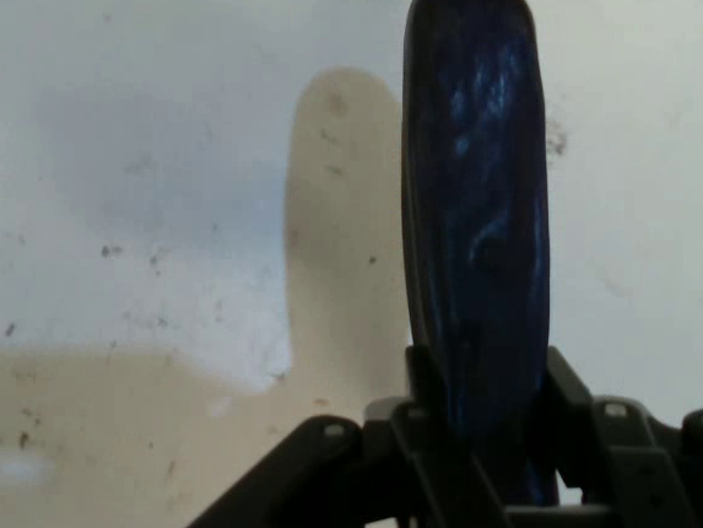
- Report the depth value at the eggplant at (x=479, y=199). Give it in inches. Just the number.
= 6.3
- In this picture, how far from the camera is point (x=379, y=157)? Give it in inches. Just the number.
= 11.5
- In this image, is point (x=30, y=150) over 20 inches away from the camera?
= nope
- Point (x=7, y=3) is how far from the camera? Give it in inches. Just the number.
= 10.6
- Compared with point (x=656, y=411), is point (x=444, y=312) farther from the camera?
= nope
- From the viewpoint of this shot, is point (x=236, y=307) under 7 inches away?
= nope
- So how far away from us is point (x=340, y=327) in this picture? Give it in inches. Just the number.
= 11.0
